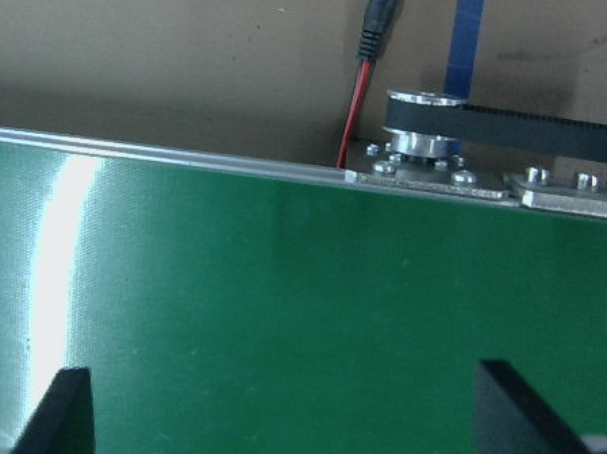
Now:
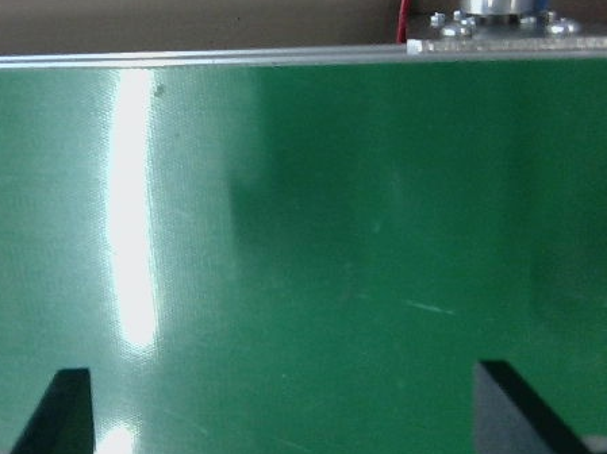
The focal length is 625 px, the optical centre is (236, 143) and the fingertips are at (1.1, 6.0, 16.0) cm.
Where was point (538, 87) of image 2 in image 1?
[440, 220]
